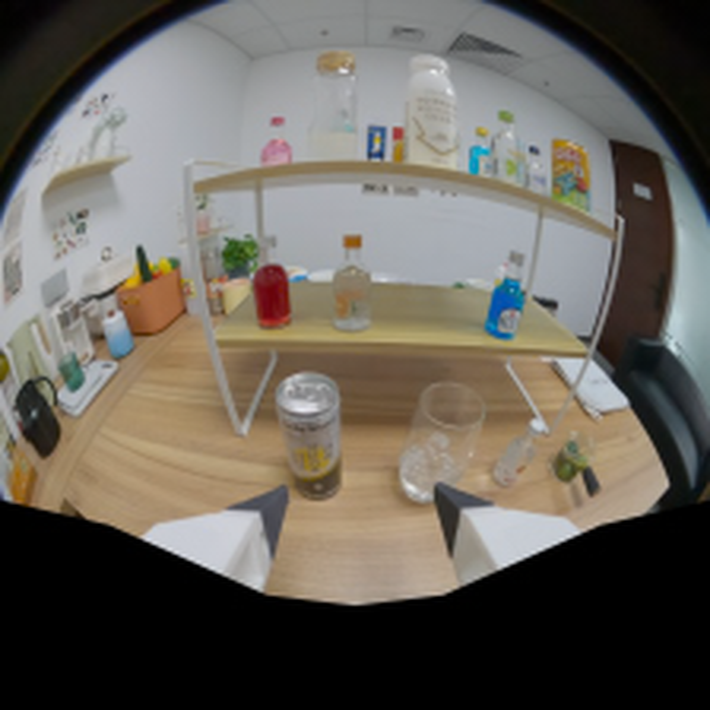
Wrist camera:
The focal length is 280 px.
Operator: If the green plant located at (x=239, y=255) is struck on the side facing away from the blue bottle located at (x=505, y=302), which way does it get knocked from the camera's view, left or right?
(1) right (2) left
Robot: (1) right
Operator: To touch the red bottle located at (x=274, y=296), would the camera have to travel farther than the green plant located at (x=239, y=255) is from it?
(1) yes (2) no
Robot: (2) no
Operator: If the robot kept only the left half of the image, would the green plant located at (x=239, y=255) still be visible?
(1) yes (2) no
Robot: (1) yes
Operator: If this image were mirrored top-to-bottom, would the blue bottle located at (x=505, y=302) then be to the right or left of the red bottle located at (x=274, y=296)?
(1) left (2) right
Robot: (2) right
